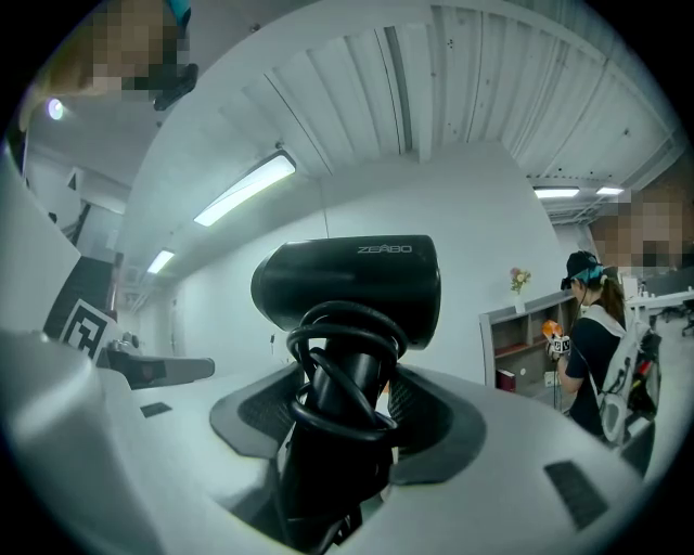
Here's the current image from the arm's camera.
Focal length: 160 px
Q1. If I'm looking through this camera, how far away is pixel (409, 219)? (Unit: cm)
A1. approx. 116.7 centimeters

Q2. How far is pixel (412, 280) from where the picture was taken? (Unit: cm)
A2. approx. 8.7 centimeters

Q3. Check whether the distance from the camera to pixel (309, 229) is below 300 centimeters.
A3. yes

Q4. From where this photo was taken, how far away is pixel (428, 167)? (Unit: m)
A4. approx. 1.174 meters

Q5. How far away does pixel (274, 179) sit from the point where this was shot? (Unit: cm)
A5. approx. 104.4 centimeters

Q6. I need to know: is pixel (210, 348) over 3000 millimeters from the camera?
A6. no

